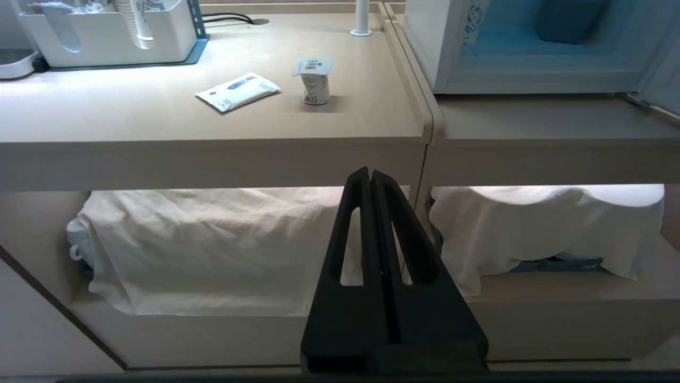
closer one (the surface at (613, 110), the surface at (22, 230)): The surface at (613, 110)
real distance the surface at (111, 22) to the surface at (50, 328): 30.3 inches
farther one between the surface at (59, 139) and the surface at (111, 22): The surface at (111, 22)
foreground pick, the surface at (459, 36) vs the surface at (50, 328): The surface at (459, 36)
